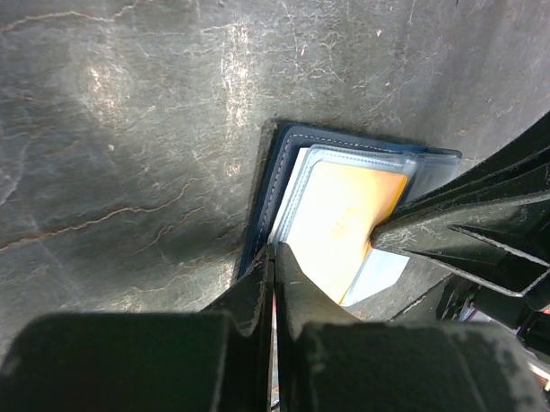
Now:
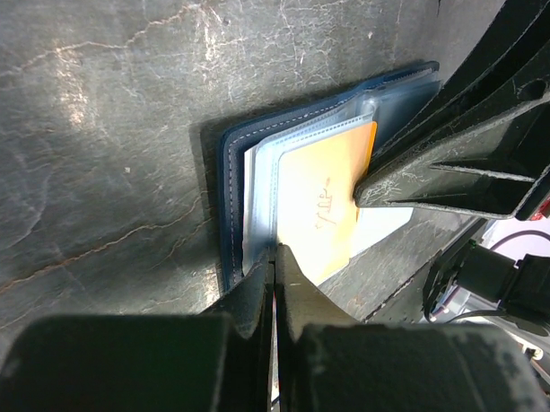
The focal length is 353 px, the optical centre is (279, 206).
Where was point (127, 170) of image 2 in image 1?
[111, 147]
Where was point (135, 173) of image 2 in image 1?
[119, 152]
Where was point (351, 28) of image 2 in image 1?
[357, 23]
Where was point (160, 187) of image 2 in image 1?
[145, 169]
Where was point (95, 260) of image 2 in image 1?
[74, 238]
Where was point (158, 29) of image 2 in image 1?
[147, 5]
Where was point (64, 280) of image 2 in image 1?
[39, 255]
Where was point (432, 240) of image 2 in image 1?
hidden
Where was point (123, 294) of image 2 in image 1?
[103, 277]
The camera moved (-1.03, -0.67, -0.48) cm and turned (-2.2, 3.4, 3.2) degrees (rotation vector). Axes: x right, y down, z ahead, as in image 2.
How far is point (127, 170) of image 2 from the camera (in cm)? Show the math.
Match in image 1: (111, 147)
Lens distortion: small
With the camera's turn undone = (111, 147) rotated by (2.2, -3.4, -3.2) degrees = (80, 141)
Shift in x = 80 - 127 = -47 px
Pixels from centre = 80 - 279 = -199 px
Depth = (focal length × move right - pixels from centre × move ahead) / shift = (353 × (-1.03) - (-199) × (-0.48)) / (-47) = (-363.59 - 95.52) / (-47) = -459.11 / (-47) = 9.8 cm
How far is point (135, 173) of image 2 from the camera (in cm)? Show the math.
Match in image 1: (119, 152)
Lens distortion: small
With the camera's turn undone = (119, 152) rotated by (2.2, -3.4, -3.2) degrees = (89, 146)
Shift in x = 89 - 135 = -46 px
Pixels from centre = 89 - 279 = -190 px
Depth = (focal length × move right - pixels from centre × move ahead) / shift = (353 × (-1.03) - (-190) × (-0.48)) / (-46) = (-363.59 - 91.2) / (-46) = -454.79 / (-46) = 9.9 cm
